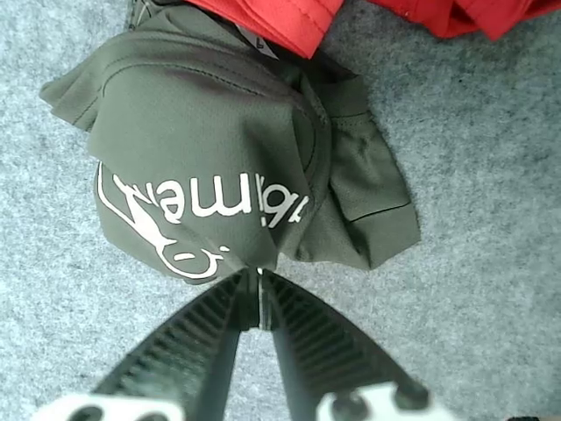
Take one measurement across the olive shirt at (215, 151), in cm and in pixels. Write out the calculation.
True span ~ 14.2 cm
Endpoints: (96, 207), (364, 82)
Apparent span = sqrt((364 - 96)**2 + (207 - 82)**2) = 296 px
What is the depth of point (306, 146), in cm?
14.6
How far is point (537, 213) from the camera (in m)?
0.205
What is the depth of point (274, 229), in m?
0.158
